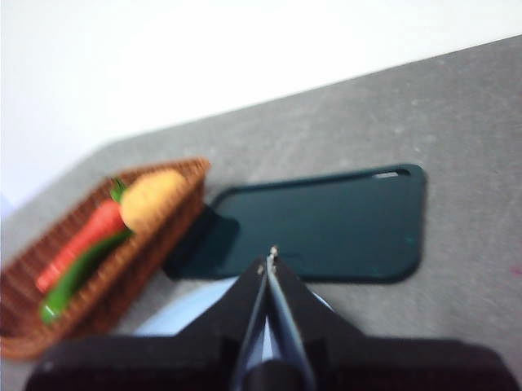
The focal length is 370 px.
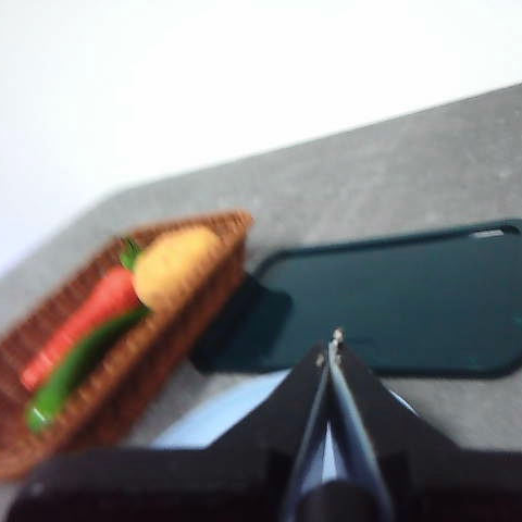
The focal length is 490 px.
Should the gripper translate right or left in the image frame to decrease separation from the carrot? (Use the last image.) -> left
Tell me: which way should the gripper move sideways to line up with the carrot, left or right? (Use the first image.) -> left
